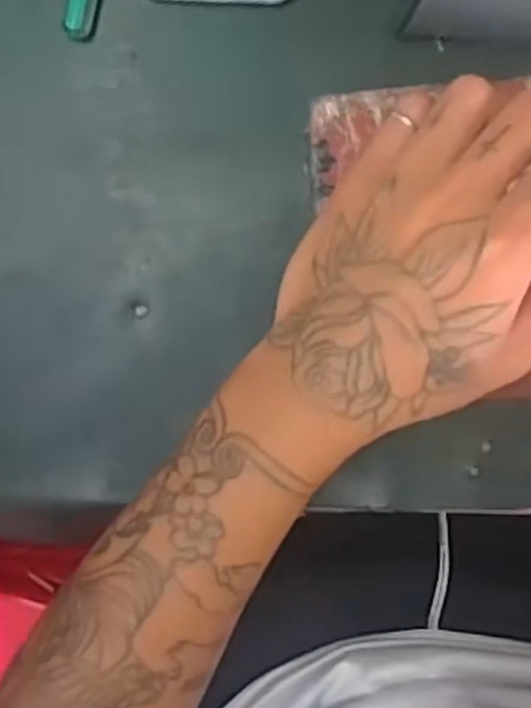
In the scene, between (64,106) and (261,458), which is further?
(64,106)

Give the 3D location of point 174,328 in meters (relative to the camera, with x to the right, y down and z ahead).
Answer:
(-0.043, -0.012, 0.419)

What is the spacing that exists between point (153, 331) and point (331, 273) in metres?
0.114

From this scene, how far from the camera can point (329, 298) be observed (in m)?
0.336

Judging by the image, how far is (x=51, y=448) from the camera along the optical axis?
1.388 feet

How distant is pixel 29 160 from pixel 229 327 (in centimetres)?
12.1

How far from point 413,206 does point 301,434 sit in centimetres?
9.4

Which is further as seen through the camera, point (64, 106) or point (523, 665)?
point (523, 665)

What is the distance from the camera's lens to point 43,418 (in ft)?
1.385

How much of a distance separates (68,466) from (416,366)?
187mm

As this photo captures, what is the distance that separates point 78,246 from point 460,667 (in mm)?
322

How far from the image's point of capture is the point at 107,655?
36.7 cm

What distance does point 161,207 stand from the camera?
1.360ft

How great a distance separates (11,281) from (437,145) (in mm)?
209

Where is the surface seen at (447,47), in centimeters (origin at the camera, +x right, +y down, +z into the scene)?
(8.1, -13.7, 40.0)

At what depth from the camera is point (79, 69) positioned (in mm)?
404

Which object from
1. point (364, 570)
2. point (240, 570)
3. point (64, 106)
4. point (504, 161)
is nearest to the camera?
point (504, 161)

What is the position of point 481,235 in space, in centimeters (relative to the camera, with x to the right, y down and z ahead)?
(7.3, -4.0, 30.4)

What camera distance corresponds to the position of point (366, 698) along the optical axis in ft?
1.659

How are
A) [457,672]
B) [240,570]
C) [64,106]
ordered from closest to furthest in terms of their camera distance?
[240,570] < [64,106] < [457,672]

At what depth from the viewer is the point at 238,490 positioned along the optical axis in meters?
0.345

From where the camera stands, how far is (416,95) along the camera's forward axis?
13.66 inches

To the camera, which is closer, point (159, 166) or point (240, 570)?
point (240, 570)
